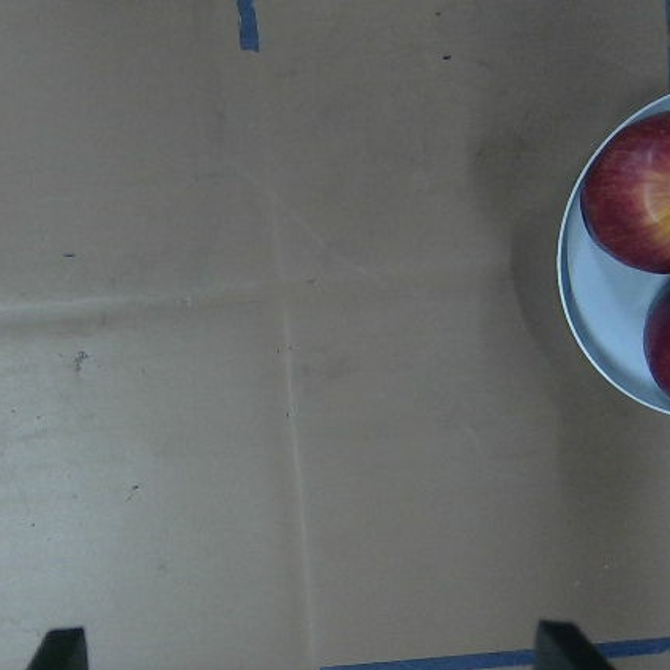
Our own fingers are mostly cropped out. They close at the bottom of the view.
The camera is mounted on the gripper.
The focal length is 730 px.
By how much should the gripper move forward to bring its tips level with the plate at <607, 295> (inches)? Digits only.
10.3
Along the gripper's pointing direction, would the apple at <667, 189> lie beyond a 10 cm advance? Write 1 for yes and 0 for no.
1
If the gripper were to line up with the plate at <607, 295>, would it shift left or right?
right
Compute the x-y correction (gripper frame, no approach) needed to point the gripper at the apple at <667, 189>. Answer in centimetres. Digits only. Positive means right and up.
[18.1, 12.8]
